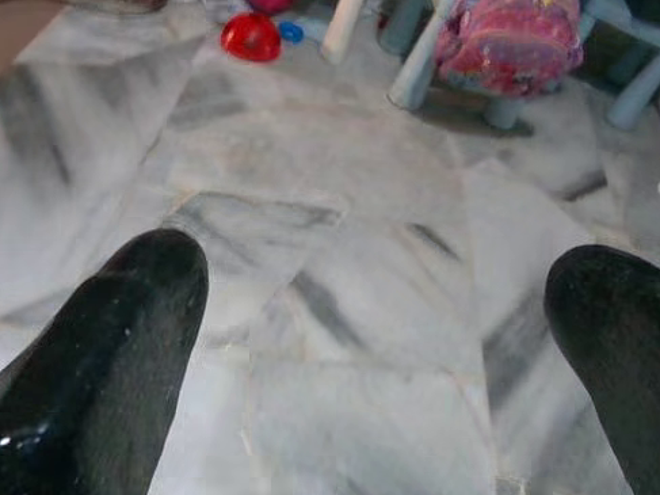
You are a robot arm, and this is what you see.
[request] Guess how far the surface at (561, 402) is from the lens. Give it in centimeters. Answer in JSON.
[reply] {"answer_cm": 94.2}
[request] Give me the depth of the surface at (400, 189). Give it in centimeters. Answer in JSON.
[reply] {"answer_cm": 114.7}
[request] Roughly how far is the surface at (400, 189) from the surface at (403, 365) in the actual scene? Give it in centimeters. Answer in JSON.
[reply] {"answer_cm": 39.4}
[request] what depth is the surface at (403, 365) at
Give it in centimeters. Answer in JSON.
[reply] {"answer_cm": 90.7}
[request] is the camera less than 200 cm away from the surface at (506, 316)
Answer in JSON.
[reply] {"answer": true}
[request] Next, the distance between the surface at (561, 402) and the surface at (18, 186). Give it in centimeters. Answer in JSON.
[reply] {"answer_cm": 97.0}
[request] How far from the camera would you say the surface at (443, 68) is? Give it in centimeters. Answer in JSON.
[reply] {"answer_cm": 112.8}
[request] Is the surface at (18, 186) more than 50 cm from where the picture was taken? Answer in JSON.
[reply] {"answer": true}
